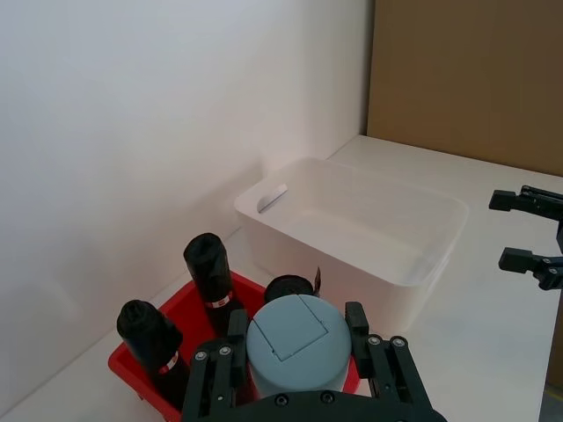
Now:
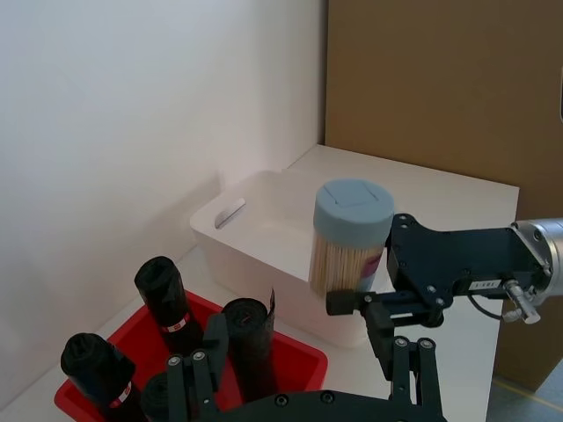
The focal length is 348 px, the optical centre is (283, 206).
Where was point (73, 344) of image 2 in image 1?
[128, 309]
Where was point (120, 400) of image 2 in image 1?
[168, 367]
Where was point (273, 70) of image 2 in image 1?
[319, 57]
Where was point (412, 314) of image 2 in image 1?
moved
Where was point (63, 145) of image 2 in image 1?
[121, 124]
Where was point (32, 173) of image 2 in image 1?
[92, 150]
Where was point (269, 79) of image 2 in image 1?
[315, 65]
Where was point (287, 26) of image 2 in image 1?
[335, 11]
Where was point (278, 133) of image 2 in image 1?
[322, 121]
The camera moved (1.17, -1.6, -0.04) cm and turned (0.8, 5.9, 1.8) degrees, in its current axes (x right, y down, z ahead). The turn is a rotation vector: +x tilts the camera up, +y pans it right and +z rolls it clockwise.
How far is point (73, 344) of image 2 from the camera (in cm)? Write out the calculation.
Match in image 1: (128, 309)
Lens distortion: small
With the camera's turn undone = (128, 309) rotated by (-0.8, -5.9, -1.8) degrees = (86, 326)
Shift in y = 326 − 344 = -18 px
Pixels from centre = 326 − 206 = 120 px
Depth = (focal length × move down − pixels from centre × move ahead) / shift = (348 × (-1.6) − 120 × (-0.04)) / (-18) = (-556.8 − (-4.8)) / (-18) = -552 / (-18) = 30.7 cm
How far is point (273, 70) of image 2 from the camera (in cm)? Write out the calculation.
Match in image 1: (319, 57)
Lens distortion: small
With the camera's turn undone = (319, 57) rotated by (-0.8, -5.9, -1.8) degrees = (278, 63)
Shift in y = 63 − 70 = -7 px, too small to triangulate
Depth ≈ 70.8 cm
